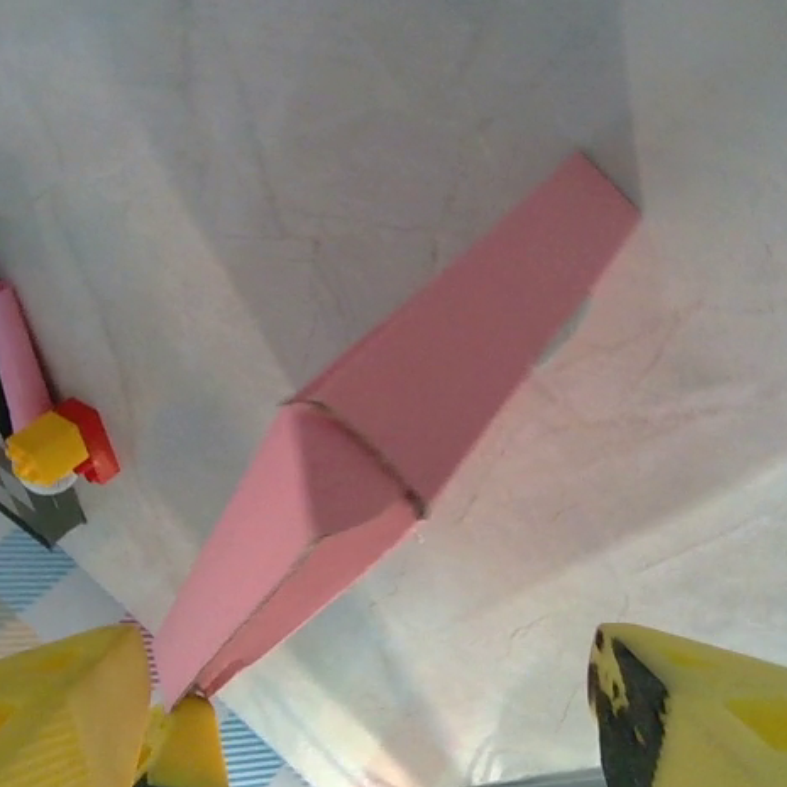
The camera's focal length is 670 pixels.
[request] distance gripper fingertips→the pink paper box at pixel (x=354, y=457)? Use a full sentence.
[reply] The pink paper box at pixel (x=354, y=457) sits 1.3 in from the gripper's fingertips.
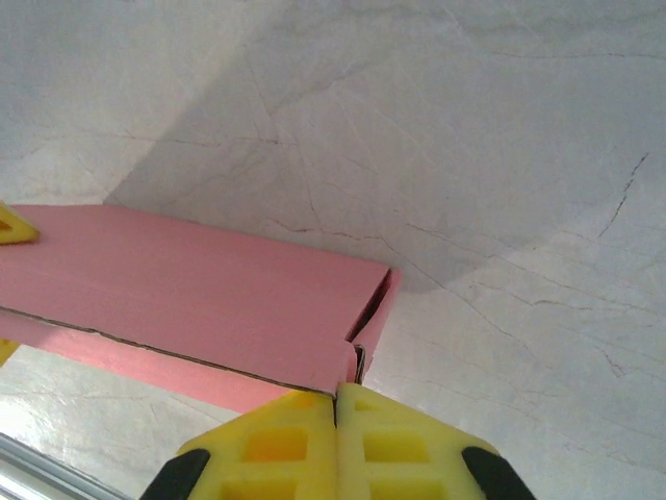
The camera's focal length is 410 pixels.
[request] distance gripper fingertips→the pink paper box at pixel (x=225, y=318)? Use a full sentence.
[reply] The pink paper box at pixel (x=225, y=318) sits 1.7 in from the gripper's fingertips.
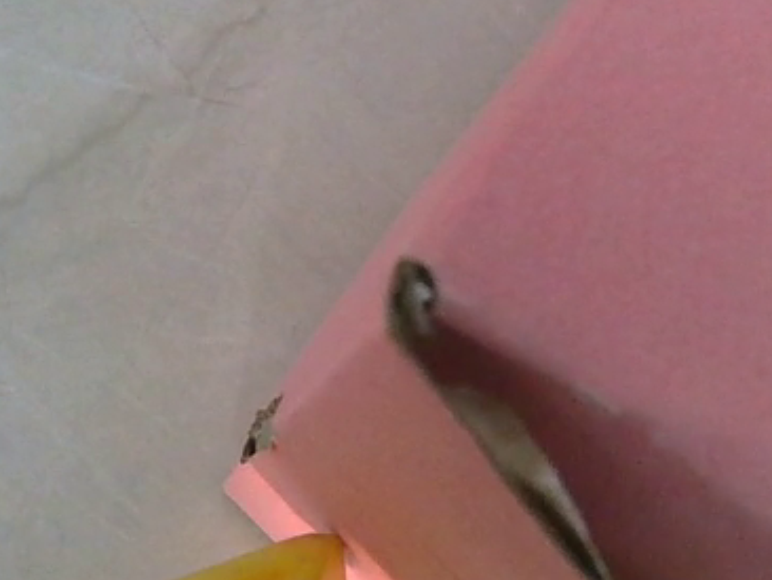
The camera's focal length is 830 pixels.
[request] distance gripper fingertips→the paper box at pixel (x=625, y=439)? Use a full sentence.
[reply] The paper box at pixel (x=625, y=439) sits 1.8 in from the gripper's fingertips.
